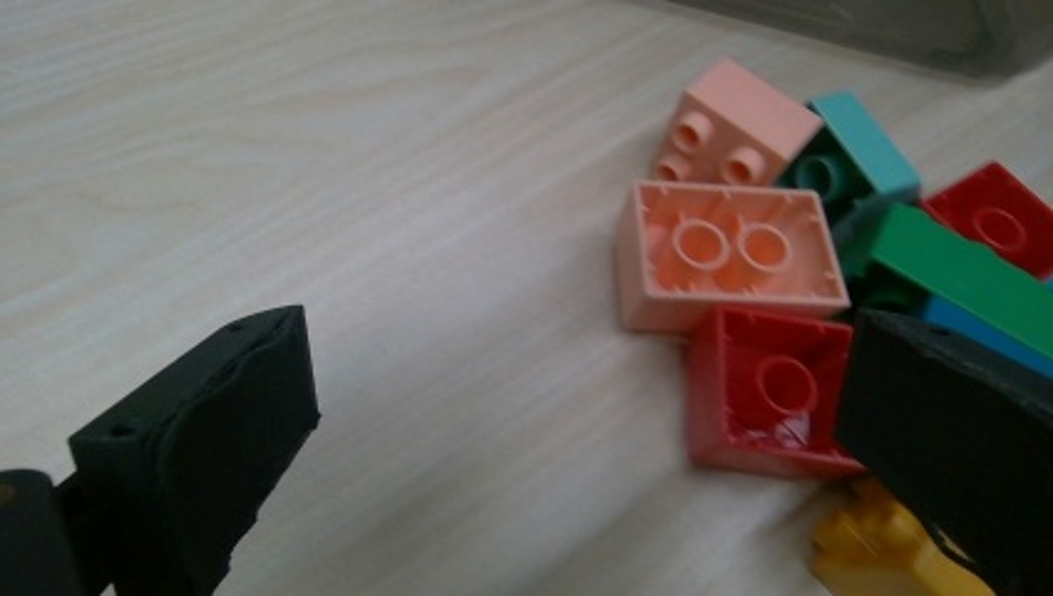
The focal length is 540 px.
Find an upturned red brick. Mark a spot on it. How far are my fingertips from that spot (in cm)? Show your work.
Where the fingertips would meet: at (572, 334), depth: about 11.4 cm
Upturned red brick: at (763, 396), depth: about 11.3 cm
Ahead = object depth - fingertip depth = 11.3 - 11.4 = -0.1 cm
Right of the fingertips: about 4.0 cm
Down from the fingertips: about 1.3 cm
Total distance = sqrt(ahead^2 + right^2 + down^2) = sqrt((-0.1)^2 + 4.0^2 + 1.3^2) = 4.2 cm
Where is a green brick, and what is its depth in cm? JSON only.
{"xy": [964, 271], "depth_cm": 12.1}
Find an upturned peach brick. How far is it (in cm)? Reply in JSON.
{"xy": [726, 249], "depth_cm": 12.8}
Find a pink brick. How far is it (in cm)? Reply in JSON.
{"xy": [736, 122], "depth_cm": 13.4}
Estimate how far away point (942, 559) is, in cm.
9.8
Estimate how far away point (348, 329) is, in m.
0.135
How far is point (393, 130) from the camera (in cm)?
16.3
